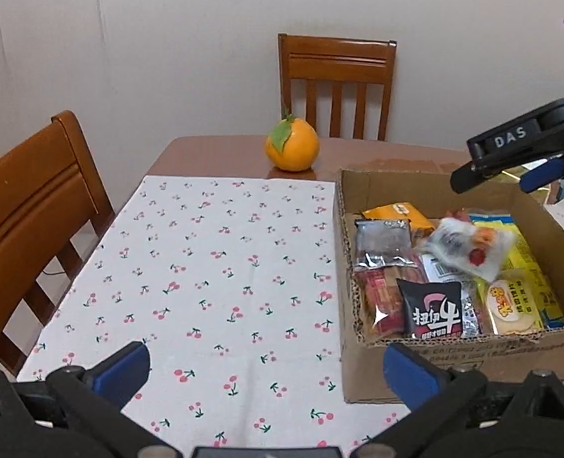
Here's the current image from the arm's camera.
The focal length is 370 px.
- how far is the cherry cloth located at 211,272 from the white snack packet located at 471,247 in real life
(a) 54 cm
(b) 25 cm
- (b)
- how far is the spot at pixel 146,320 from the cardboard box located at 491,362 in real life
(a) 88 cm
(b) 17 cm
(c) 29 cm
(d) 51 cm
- (c)
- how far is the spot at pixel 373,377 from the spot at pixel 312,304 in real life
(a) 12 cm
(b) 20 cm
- (a)
